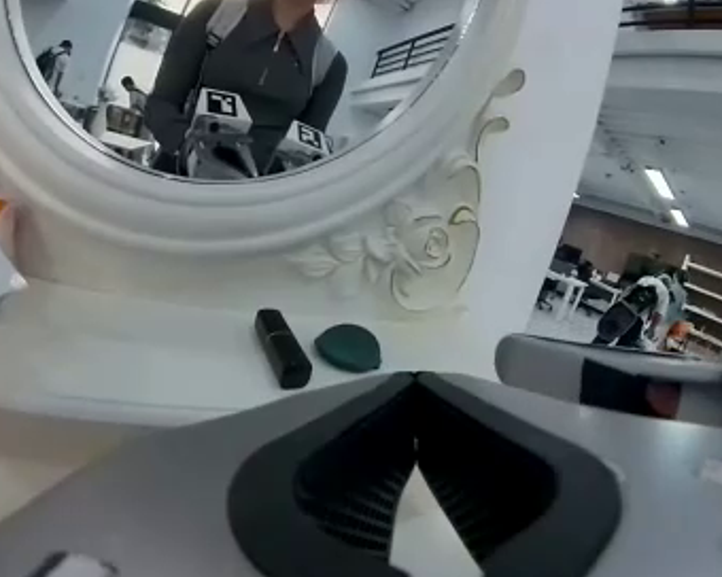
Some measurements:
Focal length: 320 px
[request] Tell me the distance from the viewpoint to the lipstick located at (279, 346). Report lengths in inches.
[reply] 8.7
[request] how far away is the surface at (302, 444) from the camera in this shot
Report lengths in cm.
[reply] 7.3
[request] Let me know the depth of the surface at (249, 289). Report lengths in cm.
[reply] 27.8
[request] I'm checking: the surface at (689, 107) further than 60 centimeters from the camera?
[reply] yes
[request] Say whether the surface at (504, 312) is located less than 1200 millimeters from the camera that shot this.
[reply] yes
